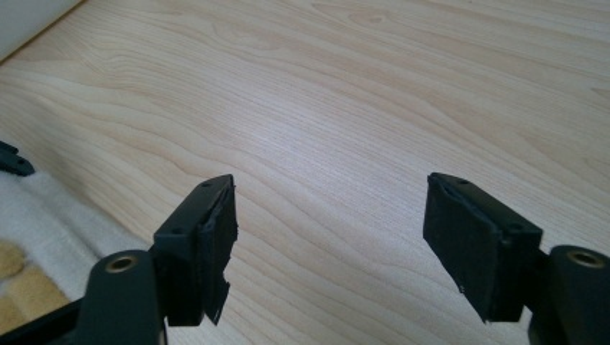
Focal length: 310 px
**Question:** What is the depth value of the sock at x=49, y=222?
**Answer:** about 20.7 cm

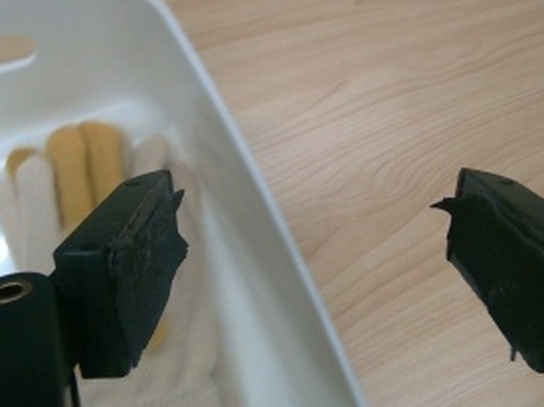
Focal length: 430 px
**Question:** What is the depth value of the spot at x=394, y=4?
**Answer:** about 33.5 cm

